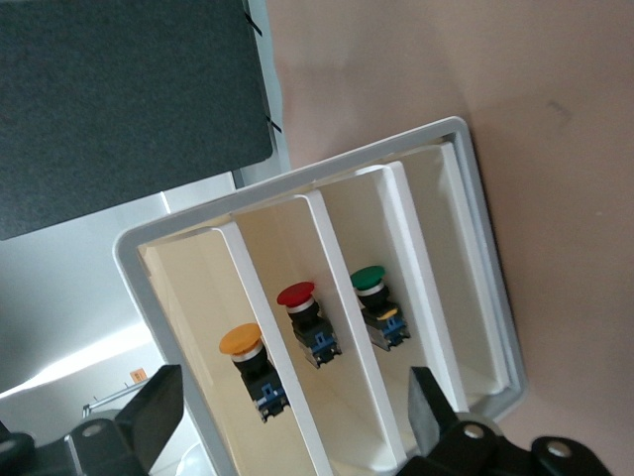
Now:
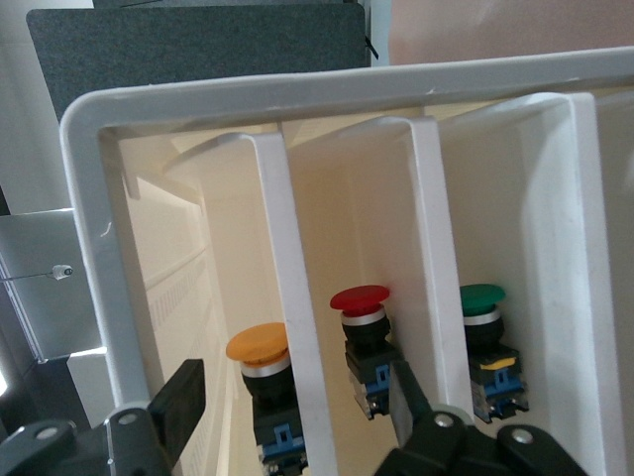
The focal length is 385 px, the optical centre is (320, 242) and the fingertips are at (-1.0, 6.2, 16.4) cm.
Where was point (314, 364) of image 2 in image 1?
[280, 345]
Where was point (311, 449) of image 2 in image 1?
[289, 393]
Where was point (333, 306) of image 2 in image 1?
[280, 303]
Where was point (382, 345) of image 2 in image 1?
[316, 320]
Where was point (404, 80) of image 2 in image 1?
[298, 178]
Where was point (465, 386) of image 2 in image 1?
[365, 334]
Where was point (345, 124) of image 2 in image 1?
[267, 202]
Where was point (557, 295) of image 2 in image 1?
[408, 271]
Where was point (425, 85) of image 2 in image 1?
[310, 178]
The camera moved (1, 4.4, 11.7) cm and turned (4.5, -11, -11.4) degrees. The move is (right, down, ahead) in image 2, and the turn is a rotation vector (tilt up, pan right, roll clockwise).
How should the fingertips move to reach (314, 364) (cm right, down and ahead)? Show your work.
Match in image 1: (280, 345)
Lens distortion: small
With the camera's turn undone = (280, 345) rotated by (-4.5, 11, 11.4) degrees = (331, 374)
Disparity in x = 331 - 314 = 17 px
Pixels from centre = 331 - 320 = 11 px
Depth = (focal length * move right - pixels from centre * move ahead) / disparity = (385 * 1 - 11 * 11.7) / 17 = (385 - 128.7) / 17 = 256.3 / 17 = 15.1 cm
Right of the camera = (x - centre x) * depth / focal length = (314 - 320) * 15.1 / 385 = -0.2 cm
Down from the camera = (y - centre y) * depth / focal length = (364 - 242) * 15.1 / 385 = 4.8 cm
From the fingertips = (right, down, depth) - fingertips = (-0.2, 4.8, 15.1) - (-1.0, 6.2, 16.4) = (0.8, -1.4, -1.3) cm
Would closing now pinch that exact spot? maybe
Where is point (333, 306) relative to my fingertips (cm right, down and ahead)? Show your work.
Match in image 1: (280, 303)
Lens distortion: small
With the camera's turn undone = (280, 303) rotated by (-4.5, 11, 11.4) degrees = (339, 332)
Disparity in y = 332 - 306 = 26 px
Pixels from centre = 332 - 242 = 90 px
Depth = (focal length * move down - pixels from centre * move ahead) / disparity = (385 * 4.4 - 90 * 11.7) / 26 = (1694 - 1053) / 26 = 641 / 26 = 24.7 cm
Right of the camera = (x - centre x) * depth / focal length = (333 - 320) * 24.7 / 385 = 0.8 cm
Down from the camera = (y - centre y) * depth / focal length = (306 - 242) * 24.7 / 385 = 4.1 cm
From the fingertips = (right, down, depth) - fingertips = (0.8, 4.1, 24.7) - (-1.0, 6.2, 16.4) = (1.8, -2.1, 8.3) cm
Would closing now pinch that exact spot? no
